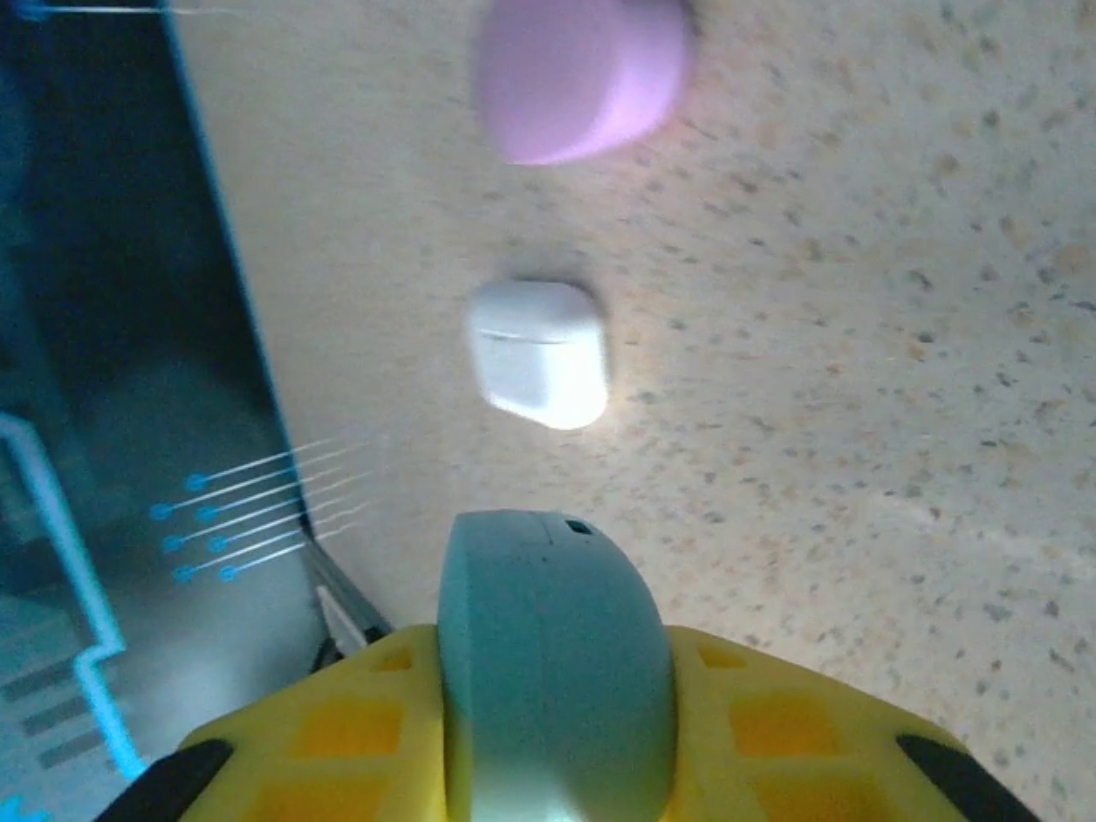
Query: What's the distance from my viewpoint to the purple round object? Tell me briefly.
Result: 14.7 cm.
